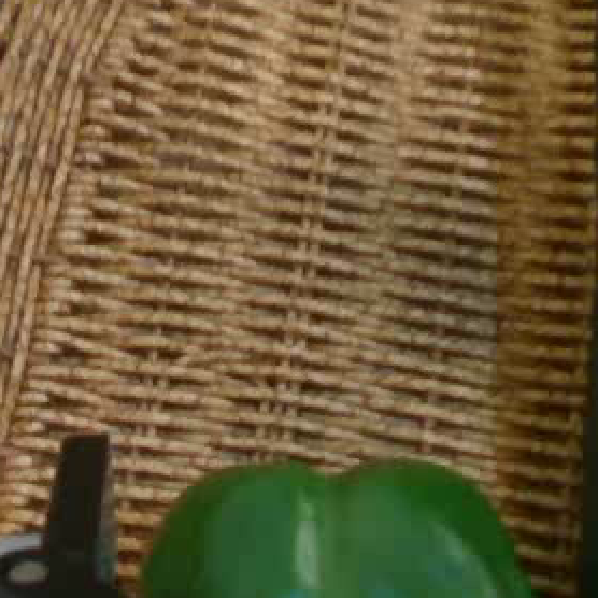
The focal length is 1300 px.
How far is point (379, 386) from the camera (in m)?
0.260
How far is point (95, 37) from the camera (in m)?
0.281
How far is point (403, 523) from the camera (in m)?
0.193
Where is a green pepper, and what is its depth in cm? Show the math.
Position in the image: (358, 571)
Edge pixels: (140, 576), (521, 568)
Size in the image = √((521 - 140)² + (576 - 568)²) = 381 px
True size ≈ 5.8 cm
Distance from the camera = focal length · true size / size in the image = 1300 · 5.8 / 381 = 19.8 cm
